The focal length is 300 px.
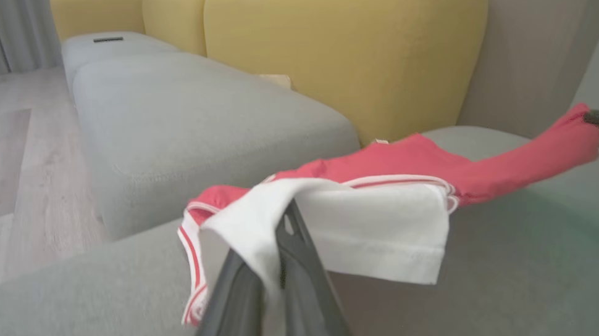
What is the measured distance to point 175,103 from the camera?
0.682m

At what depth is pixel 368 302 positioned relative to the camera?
0.780 ft

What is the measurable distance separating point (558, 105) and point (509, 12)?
27.2 centimetres

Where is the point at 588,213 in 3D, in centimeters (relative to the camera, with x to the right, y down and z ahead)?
(33.6, 5.3, 36.9)

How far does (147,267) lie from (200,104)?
1.599ft

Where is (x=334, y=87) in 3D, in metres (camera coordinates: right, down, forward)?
(0.092, -0.217, 0.825)

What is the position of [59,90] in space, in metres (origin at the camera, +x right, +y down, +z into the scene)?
(-1.707, -0.554, 1.965)

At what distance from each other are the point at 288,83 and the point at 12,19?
9.925ft

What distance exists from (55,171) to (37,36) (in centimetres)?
240.9

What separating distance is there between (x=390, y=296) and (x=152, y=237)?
0.776 feet

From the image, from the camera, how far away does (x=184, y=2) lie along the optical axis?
1.474 meters

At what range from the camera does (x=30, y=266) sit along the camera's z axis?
2.208 feet

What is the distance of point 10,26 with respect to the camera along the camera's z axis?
235.0 cm

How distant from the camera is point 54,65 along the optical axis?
265.9 centimetres

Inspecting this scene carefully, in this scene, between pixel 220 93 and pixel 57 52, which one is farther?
pixel 57 52

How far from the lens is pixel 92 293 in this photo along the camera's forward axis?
23.6cm

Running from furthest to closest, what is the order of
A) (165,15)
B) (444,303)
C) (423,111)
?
1. (165,15)
2. (423,111)
3. (444,303)

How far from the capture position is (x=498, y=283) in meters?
0.262

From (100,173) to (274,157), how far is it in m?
0.335

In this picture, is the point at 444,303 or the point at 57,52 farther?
the point at 57,52

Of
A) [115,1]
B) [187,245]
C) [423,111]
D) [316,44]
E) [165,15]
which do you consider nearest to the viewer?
[187,245]

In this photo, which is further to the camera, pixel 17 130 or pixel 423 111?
pixel 17 130

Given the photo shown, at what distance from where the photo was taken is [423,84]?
0.708m
